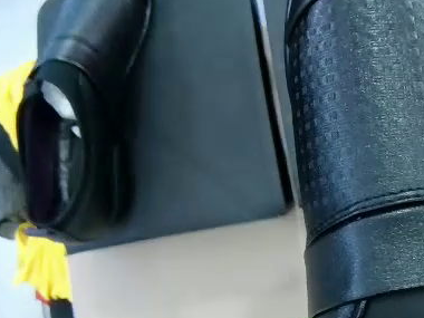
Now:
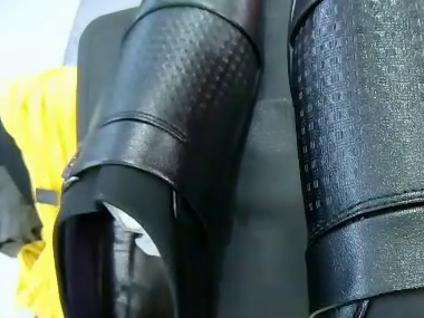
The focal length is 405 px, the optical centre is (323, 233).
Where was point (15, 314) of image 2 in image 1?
[22, 308]
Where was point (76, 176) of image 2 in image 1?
[33, 77]
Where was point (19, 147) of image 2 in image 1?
[7, 132]
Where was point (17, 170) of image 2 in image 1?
[7, 153]
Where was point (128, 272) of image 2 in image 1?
[73, 152]
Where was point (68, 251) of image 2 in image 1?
[30, 131]
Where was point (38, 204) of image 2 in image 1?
hidden
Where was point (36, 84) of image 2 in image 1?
[16, 76]
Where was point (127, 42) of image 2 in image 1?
[66, 3]
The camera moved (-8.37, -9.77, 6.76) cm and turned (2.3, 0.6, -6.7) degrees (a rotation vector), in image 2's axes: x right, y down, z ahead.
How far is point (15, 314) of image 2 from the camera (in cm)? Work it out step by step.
Match in image 1: (22, 308)
Lens distortion: too large to triangulate
Estimated depth ≈ 122.3 cm
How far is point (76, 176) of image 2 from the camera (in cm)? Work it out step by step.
Match in image 1: (33, 77)
Lens distortion: too large to triangulate
Estimated depth ≈ 14.9 cm
